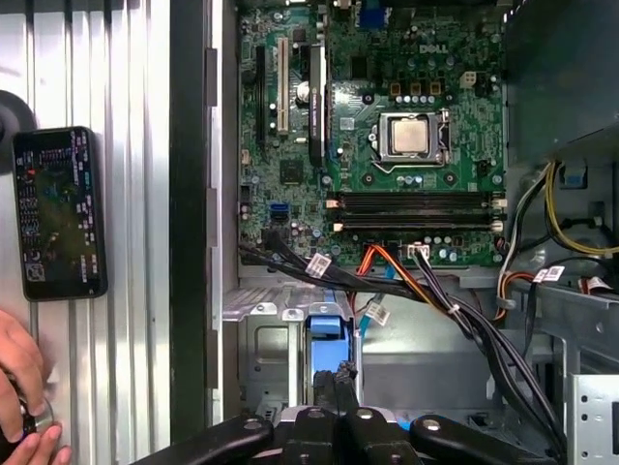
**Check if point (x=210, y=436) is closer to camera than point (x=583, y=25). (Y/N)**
Y

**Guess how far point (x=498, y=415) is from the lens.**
36.1 centimetres

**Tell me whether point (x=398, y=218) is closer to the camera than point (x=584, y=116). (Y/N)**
N

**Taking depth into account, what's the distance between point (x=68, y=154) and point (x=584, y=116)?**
43.2 centimetres

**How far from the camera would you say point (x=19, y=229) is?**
36.9 centimetres

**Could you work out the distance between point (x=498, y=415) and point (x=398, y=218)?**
21.2 centimetres

